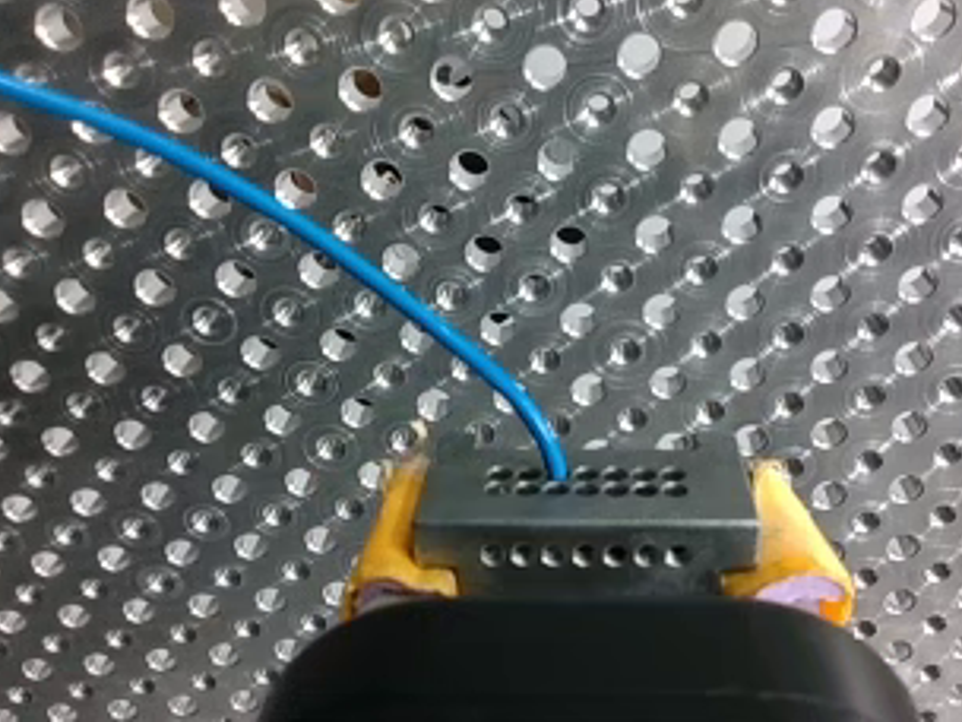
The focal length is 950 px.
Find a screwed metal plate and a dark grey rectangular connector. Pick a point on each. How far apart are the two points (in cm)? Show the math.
Screwed metal plate: pixel (824, 223), depth: about 22.0 cm
Dark grey rectangular connector: pixel (628, 530), depth: about 11.4 cm
Offset in the image plane: about 7.4 cm
Depth offset = 22.0 - 11.4 = 10.6 cm
Straight-line distance = sqrt(offset in the image plane^2 + depth offset^2) = sqrt(7.4^2 + 10.6^2) = 12.9 cm
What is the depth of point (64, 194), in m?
0.219
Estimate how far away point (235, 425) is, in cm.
25.0
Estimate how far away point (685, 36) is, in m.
0.200
